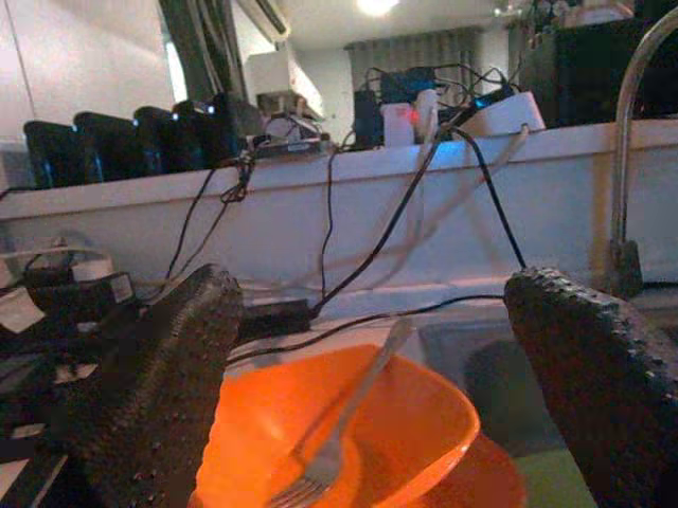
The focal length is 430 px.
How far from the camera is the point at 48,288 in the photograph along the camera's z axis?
568 millimetres

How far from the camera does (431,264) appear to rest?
0.616 meters

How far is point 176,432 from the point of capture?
2.69 inches

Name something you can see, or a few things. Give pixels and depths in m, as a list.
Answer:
- faucet (626,148): 0.506 m
- metal fork (351,412): 0.348 m
- orange bowl (412,422): 0.321 m

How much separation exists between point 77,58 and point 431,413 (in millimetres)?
998

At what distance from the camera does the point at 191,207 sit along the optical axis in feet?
2.055

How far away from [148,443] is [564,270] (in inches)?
25.13

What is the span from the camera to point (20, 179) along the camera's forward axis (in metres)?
0.711

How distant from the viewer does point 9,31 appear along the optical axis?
0.727m

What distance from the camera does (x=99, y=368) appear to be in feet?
0.221

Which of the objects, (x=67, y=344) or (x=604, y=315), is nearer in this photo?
(x=604, y=315)

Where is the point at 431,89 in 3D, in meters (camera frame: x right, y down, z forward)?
(0.122, -0.238, 0.587)

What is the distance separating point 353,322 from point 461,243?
0.189 m

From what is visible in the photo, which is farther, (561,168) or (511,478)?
(561,168)

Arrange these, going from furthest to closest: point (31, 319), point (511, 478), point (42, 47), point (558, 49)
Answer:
point (42, 47)
point (558, 49)
point (31, 319)
point (511, 478)

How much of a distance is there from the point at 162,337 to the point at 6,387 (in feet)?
1.408

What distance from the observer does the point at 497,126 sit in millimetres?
539

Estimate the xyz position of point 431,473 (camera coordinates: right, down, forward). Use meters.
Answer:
(0.046, 0.111, 0.222)
